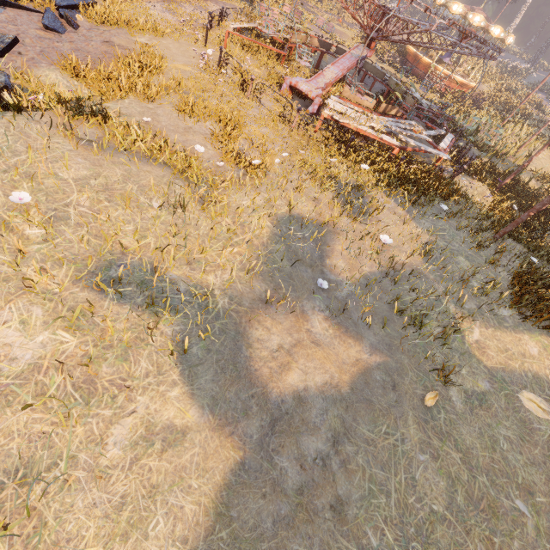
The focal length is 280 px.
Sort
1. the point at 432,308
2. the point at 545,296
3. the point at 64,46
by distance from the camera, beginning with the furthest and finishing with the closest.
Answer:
the point at 64,46
the point at 545,296
the point at 432,308

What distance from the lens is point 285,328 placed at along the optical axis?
4570mm

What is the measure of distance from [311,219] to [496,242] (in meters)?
6.16

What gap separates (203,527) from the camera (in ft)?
8.52

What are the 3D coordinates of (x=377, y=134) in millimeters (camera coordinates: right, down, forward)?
(3755, -5137, 10055)

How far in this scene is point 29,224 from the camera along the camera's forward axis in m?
3.59

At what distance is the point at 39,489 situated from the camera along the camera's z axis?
7.71 feet

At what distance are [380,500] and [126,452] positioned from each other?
115 inches

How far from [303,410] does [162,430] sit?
178cm

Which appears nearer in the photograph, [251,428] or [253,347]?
[251,428]

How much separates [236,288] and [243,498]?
278 cm

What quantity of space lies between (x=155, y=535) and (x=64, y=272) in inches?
121

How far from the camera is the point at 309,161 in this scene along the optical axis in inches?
307

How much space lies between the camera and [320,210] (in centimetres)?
698

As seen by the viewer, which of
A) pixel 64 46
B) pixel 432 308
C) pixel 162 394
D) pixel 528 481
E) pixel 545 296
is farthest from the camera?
pixel 64 46

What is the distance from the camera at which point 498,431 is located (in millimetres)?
4430

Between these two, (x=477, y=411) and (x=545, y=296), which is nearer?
(x=477, y=411)

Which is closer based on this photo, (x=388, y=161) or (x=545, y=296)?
(x=545, y=296)

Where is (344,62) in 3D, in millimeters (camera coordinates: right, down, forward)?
(2985, -9179, 11867)

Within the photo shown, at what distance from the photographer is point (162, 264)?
4.29 metres

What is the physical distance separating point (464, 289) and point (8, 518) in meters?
8.04

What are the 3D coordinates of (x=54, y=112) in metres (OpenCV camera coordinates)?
(-4.30, -3.18, 5.36)

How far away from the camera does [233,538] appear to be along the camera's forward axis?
263cm
